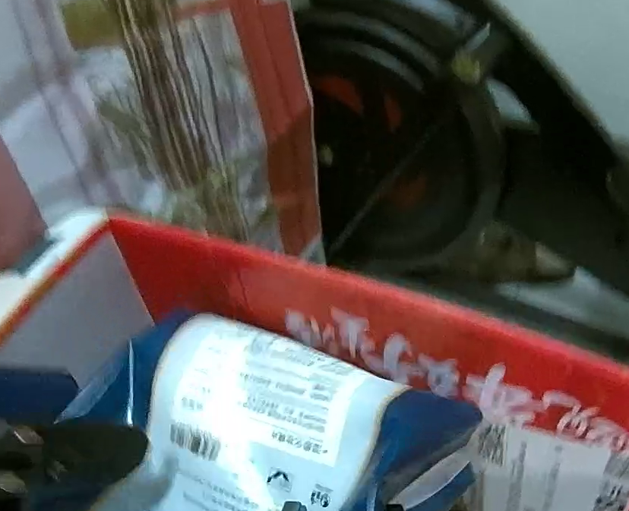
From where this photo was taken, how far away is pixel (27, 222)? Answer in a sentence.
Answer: In camera coordinates, pixel (27, 222) has a depth of 448 mm.
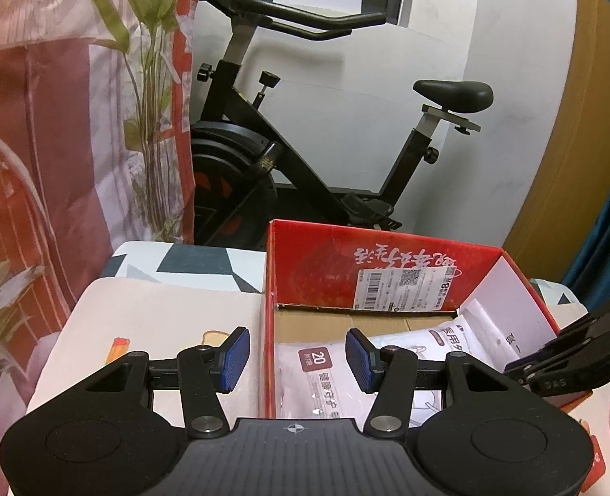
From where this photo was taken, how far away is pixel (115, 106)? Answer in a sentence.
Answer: In camera coordinates, pixel (115, 106) has a depth of 324 mm.
